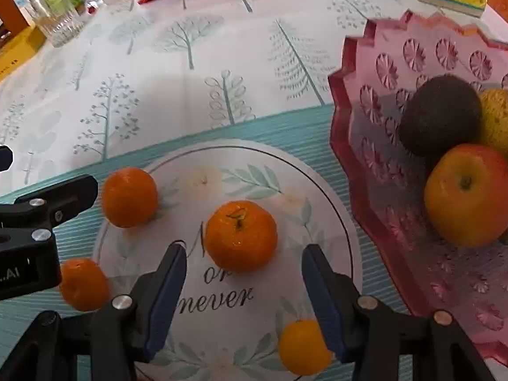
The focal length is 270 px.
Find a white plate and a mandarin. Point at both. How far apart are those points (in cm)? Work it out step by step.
White plate: at (336, 224), depth ≈ 17.6 cm
Mandarin: at (242, 236), depth ≈ 14.9 cm
Gap across the image ≈ 6.4 cm
Depth gap = 17.6 − 14.9 = 2.7 cm
Total distance = √(gap across the image² + depth gap²) = √(6.4² + 2.7²) = 6.9 cm
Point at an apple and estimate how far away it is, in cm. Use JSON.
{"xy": [470, 196], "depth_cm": 11.5}
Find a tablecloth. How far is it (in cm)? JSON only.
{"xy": [199, 74], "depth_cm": 26.1}
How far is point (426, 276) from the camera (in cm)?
10.4
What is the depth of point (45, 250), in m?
0.070
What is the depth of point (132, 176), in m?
0.183
